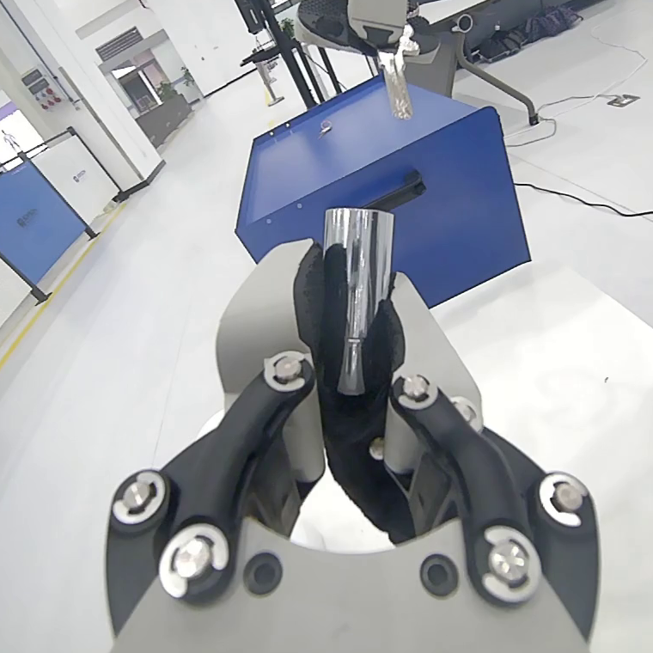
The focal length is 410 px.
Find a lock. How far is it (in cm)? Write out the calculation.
Pixel: (357, 271)
Endpoints: (354, 394), (359, 208)
Size in the image = √((359 - 354)² + (394 - 208)²) = 186 px
Actual size ≈ 5.0 cm
Depth = focal length × actual size / size in the image = 410 × 5.0 / 186 = 11.0 cm
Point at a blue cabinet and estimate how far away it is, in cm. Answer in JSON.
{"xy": [381, 186], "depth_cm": 59.2}
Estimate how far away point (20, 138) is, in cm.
487.7
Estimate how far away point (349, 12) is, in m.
0.145
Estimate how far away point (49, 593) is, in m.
1.248
